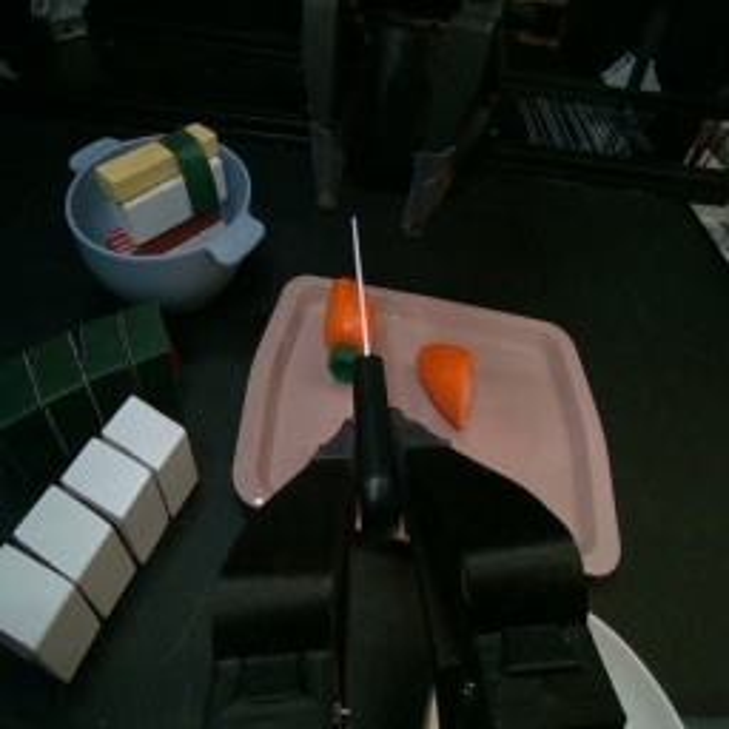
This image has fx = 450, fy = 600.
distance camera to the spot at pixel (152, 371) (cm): 25
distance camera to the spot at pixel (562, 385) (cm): 30
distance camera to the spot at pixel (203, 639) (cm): 21
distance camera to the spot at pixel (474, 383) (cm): 30
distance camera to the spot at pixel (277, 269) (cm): 34
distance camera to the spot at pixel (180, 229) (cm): 30
